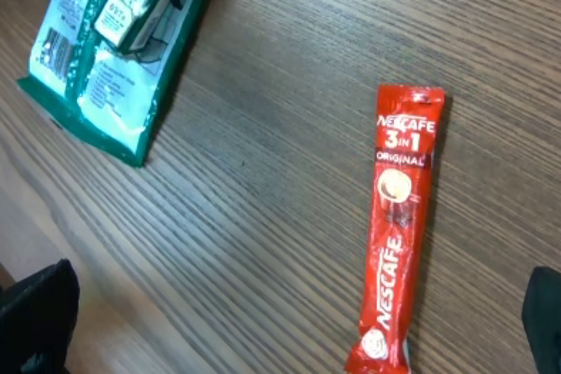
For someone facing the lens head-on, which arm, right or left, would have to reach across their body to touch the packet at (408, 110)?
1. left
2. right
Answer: 2. right
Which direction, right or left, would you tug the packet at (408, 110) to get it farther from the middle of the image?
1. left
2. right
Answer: 2. right
